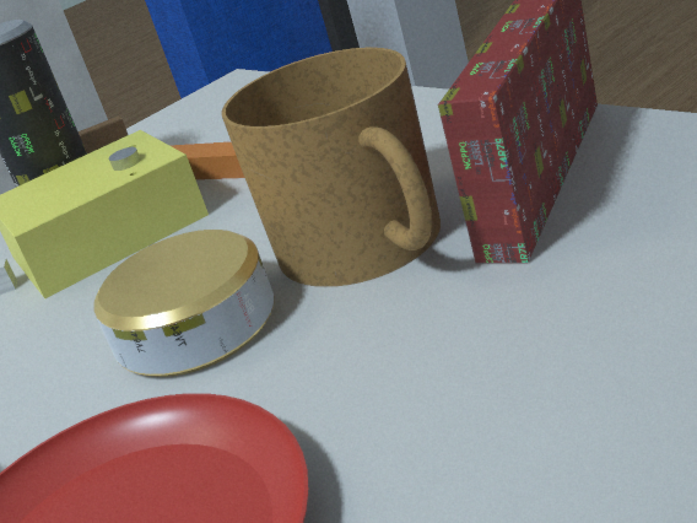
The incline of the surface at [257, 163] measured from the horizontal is 89°.
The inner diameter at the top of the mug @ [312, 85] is 9.1 cm.
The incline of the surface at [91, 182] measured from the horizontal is 0°.
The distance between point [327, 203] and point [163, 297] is 8.9 cm.
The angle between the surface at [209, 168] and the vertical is 0°.
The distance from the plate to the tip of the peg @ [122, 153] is 0.7 cm.
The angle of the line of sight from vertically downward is 61°.
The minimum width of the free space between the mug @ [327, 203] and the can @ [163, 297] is 1.2 cm.
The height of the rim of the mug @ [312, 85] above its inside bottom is 8.2 cm.
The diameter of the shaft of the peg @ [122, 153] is 1.8 cm.
